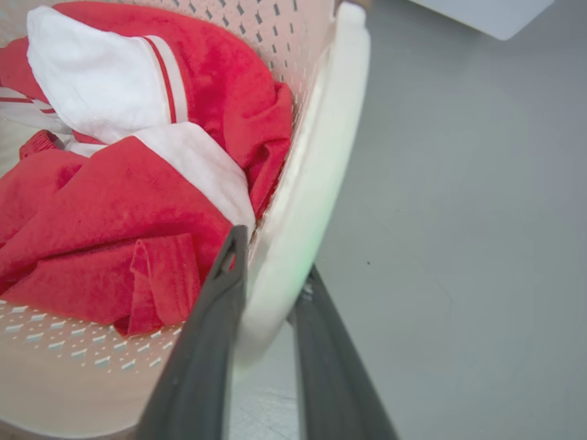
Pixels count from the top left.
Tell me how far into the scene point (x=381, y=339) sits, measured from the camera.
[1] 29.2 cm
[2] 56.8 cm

1

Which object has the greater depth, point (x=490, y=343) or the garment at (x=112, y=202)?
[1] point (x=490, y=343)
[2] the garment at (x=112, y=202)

1

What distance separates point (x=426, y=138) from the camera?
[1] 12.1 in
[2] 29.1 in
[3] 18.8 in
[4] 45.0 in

1

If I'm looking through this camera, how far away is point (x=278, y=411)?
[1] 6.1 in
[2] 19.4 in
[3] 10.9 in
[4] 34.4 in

3

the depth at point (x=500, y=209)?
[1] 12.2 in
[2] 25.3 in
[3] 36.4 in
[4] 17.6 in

1

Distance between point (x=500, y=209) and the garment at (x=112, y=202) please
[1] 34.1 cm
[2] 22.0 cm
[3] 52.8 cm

1

